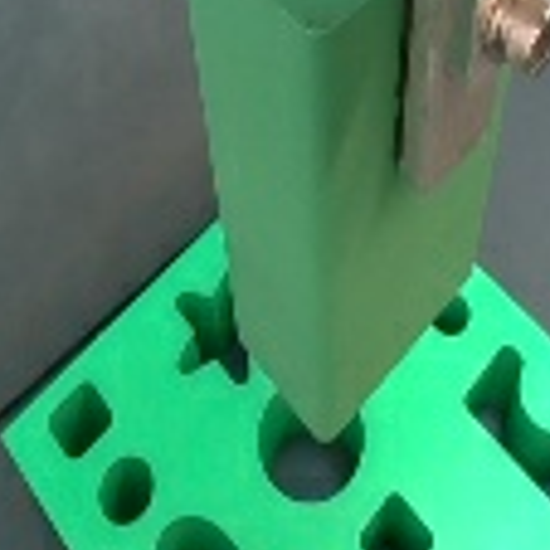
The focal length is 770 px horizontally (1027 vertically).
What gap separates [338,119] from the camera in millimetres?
131

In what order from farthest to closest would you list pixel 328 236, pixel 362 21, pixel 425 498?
1. pixel 425 498
2. pixel 328 236
3. pixel 362 21

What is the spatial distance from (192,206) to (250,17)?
35.7 cm

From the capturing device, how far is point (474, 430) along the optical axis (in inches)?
14.70

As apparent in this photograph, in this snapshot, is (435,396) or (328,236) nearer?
(328,236)

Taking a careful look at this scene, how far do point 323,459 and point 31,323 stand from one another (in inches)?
6.95

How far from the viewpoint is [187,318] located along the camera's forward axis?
0.431 metres

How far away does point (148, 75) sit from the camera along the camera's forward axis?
47.2 centimetres

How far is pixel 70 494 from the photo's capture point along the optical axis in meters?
0.375

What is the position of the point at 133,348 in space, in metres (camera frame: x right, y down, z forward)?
(-0.073, 0.028, 0.407)

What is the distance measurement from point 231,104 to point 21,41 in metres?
0.344

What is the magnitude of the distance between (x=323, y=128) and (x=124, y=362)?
0.291 m

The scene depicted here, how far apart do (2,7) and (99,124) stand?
74mm

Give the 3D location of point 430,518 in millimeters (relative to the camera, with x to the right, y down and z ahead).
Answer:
(74, 86, 356)

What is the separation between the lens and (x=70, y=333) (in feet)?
1.502

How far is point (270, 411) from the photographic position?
1.296 feet

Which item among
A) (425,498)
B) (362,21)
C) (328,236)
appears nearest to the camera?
(362,21)

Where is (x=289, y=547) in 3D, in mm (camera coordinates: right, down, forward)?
(7, 94, 356)

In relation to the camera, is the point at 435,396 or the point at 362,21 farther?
the point at 435,396

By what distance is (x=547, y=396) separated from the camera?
0.378 metres

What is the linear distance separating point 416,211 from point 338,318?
0.026 meters

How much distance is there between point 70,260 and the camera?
0.456 metres
